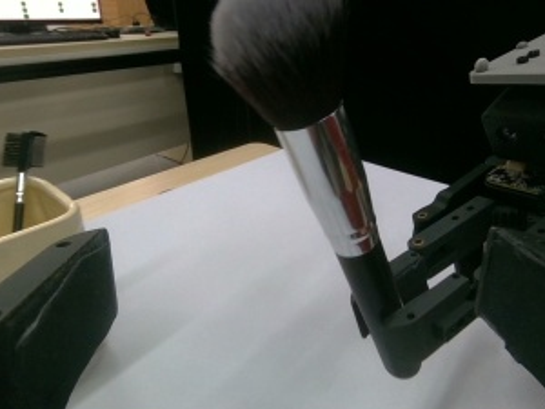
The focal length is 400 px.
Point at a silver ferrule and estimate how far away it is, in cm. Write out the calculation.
Pixel: (320, 146)
Edge pixels: (308, 196), (364, 176)
Span in the image = √((364 - 308)² + (196 - 176)²) = 59 px
Real span ≈ 1.8 cm
Depth = focal length × real span / span in the image = 400 × 1.8 / 59 = 12.2 cm
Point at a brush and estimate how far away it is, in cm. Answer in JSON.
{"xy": [22, 144], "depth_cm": 25.3}
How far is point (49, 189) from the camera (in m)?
0.24
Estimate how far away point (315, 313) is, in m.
0.31
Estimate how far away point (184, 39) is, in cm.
125.4
